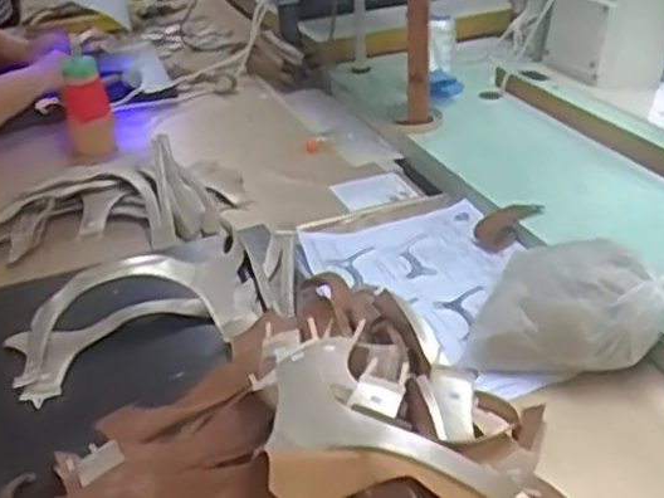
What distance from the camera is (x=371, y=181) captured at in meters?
0.969

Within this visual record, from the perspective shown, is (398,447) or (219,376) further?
(219,376)

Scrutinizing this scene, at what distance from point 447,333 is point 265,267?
190mm

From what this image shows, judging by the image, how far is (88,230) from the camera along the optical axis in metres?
0.906

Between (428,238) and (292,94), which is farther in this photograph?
(292,94)

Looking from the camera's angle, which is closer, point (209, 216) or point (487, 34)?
point (209, 216)

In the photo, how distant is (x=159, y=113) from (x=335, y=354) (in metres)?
0.863

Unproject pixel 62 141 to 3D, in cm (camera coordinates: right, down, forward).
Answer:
(-39.9, -15.9, 119.6)

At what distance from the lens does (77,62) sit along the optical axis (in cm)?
103.1

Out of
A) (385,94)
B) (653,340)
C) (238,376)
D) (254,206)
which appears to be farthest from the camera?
(385,94)

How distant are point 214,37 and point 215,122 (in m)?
0.472

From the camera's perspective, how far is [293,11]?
4.533ft

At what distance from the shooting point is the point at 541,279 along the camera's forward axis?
647 millimetres

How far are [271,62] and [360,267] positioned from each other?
0.669 m

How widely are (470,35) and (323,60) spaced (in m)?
0.233

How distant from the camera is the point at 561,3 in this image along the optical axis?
42.87 inches

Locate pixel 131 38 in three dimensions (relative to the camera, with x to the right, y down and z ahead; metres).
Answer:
(-0.401, -0.421, 1.613)

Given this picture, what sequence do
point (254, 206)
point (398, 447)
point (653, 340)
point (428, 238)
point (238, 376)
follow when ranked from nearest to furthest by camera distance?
point (398, 447)
point (238, 376)
point (653, 340)
point (428, 238)
point (254, 206)

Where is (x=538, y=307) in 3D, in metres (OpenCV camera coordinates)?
(0.164, 0.046, 0.639)

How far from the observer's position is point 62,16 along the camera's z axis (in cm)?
158.4

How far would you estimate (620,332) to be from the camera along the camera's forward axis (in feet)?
2.004

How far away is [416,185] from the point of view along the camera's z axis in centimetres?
98.3

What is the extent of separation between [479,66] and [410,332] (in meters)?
0.805
